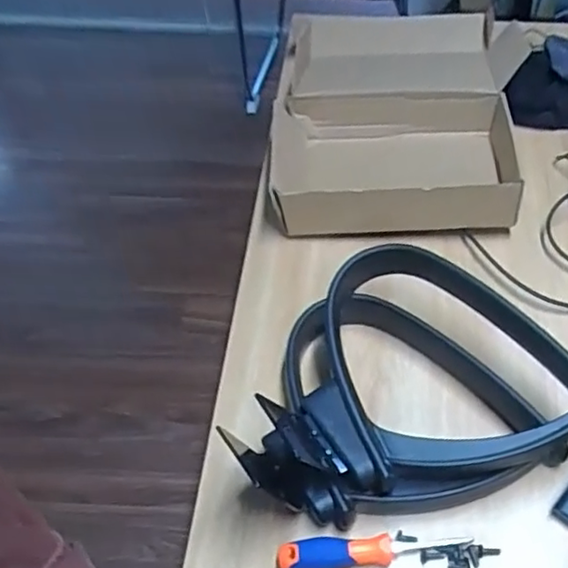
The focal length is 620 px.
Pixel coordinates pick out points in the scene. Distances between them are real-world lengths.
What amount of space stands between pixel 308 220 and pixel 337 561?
458mm

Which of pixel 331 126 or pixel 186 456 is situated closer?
pixel 331 126

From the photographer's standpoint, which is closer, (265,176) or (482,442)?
(482,442)

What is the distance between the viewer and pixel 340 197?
832 mm

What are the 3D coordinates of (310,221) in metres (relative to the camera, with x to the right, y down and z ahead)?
(0.040, -0.077, 0.854)

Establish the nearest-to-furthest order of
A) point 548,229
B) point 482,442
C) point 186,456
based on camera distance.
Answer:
point 482,442, point 548,229, point 186,456

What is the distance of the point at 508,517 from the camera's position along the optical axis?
22.30 inches

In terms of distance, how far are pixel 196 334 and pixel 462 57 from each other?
1061mm

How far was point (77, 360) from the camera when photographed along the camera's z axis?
1.845 meters

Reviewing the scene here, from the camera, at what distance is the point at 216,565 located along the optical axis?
0.595 metres

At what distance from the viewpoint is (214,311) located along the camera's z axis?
1898 mm

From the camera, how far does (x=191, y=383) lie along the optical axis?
5.596ft

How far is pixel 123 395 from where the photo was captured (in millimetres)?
1720

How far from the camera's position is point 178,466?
5.036ft

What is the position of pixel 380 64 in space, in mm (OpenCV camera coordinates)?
(174, -366, 1137)

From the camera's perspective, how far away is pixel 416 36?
1.115 meters

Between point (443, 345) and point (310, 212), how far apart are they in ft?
0.894

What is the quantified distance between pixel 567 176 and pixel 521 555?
605 mm

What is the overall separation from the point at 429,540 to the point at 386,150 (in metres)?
0.638

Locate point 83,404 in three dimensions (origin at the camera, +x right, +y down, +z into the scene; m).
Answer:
(-0.518, 0.330, 1.729)

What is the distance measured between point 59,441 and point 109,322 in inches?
14.72

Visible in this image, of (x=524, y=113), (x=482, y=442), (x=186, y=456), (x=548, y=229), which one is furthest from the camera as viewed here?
(x=186, y=456)

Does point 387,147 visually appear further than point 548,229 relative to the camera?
Yes
